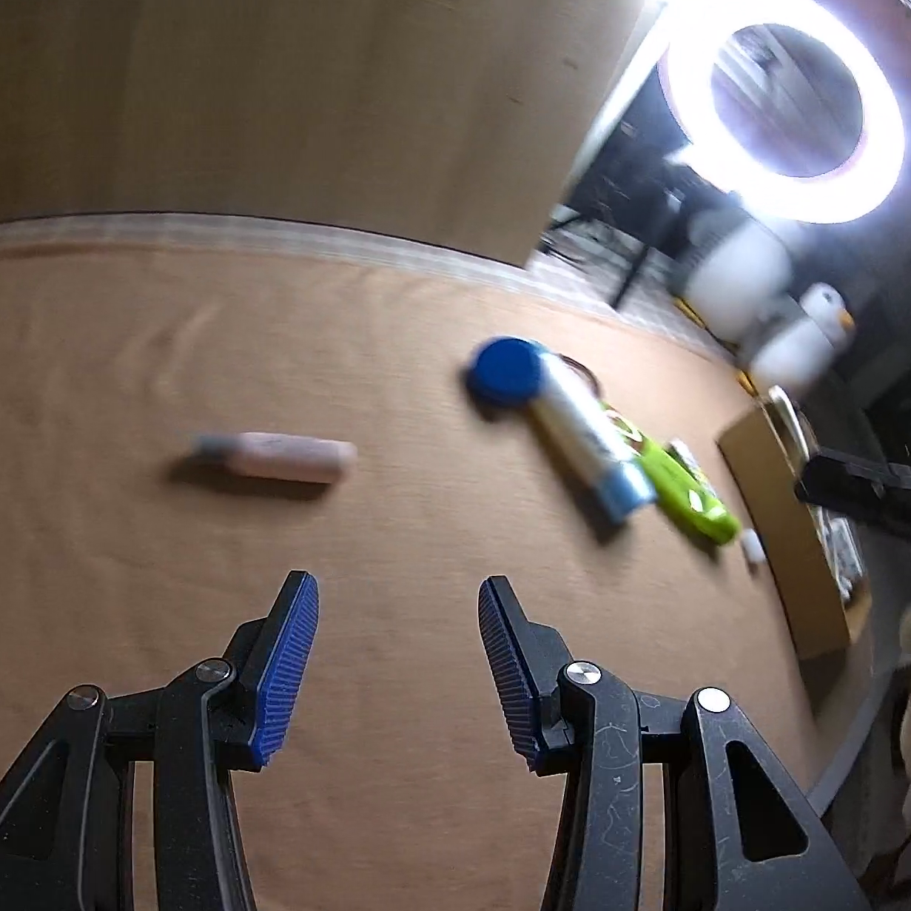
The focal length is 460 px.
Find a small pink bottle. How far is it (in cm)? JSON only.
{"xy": [278, 461], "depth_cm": 19.9}
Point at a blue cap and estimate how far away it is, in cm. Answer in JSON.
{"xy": [507, 371], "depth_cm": 28.1}
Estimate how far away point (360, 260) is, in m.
0.325
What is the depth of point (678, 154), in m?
0.340
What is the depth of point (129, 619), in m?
0.159
